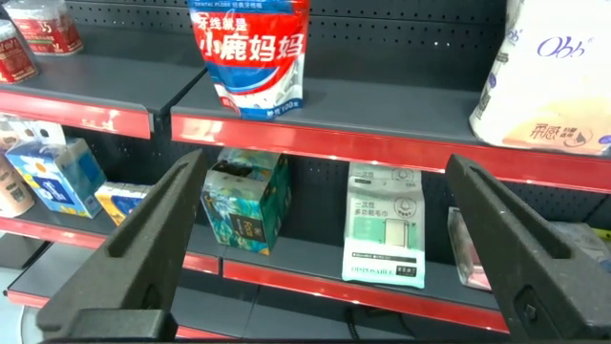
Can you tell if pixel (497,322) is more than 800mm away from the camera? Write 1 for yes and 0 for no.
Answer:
0
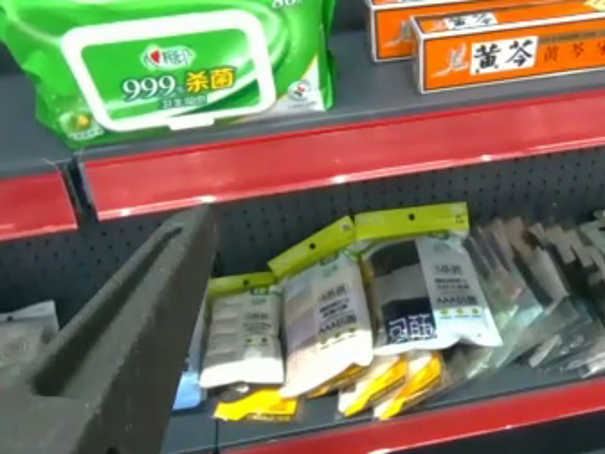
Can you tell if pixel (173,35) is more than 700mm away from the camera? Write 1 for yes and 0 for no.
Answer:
0
